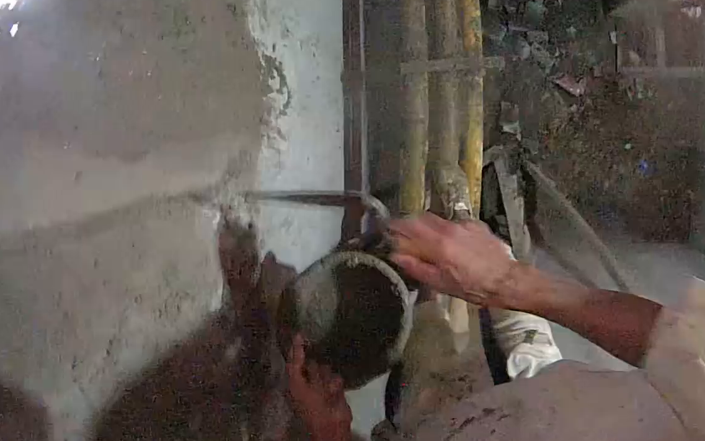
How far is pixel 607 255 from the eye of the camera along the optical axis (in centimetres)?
165.7

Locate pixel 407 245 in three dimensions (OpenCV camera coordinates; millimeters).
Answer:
(59, 27, 407)

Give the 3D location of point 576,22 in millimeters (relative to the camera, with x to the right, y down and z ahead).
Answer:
(1878, -1554, 2416)

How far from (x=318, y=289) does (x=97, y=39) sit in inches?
21.68

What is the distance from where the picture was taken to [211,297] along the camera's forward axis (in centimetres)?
59.0

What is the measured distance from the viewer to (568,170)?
2687mm

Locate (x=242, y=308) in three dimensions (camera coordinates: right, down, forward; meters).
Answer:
(-0.207, 0.171, 0.695)

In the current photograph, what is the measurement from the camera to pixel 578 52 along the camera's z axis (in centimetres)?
245.3

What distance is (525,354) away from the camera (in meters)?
0.50

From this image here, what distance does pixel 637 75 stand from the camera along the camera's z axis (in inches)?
96.51

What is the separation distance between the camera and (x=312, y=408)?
0.77 meters

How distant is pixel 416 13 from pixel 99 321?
1306mm

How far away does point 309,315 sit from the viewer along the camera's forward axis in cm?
72.5

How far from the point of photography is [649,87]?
2435mm

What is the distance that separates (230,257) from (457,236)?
0.42 m
